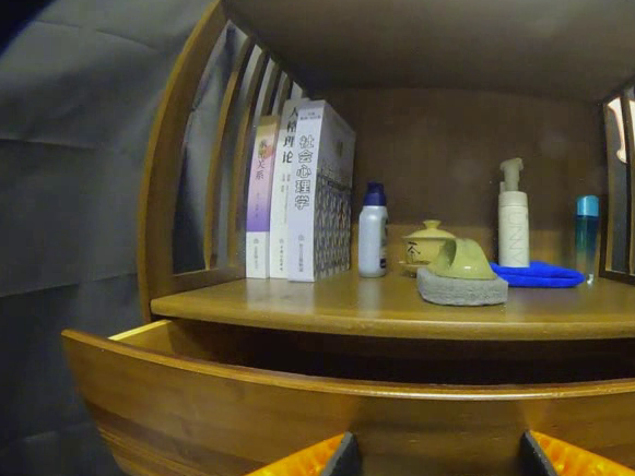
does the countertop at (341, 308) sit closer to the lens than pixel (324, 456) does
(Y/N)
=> N
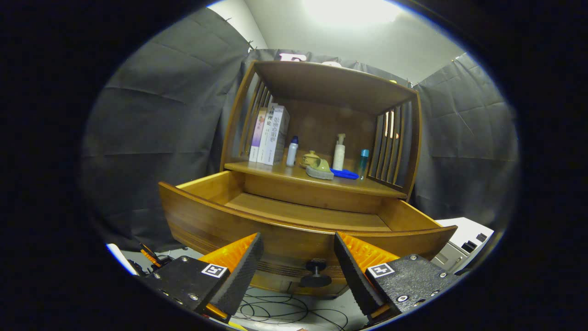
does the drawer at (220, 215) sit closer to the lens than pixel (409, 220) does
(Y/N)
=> Y
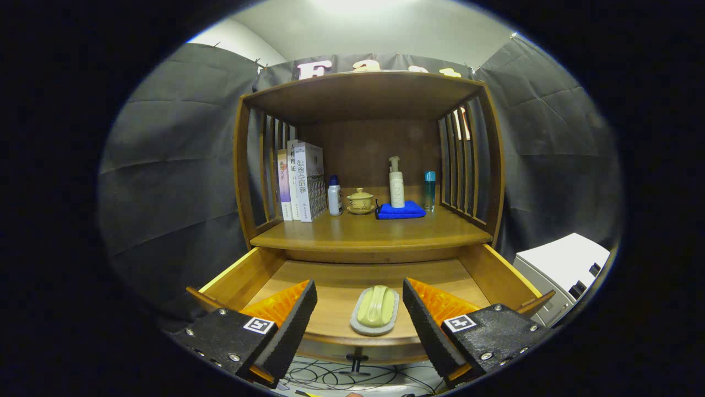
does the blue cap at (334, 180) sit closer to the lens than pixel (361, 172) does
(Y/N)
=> Y
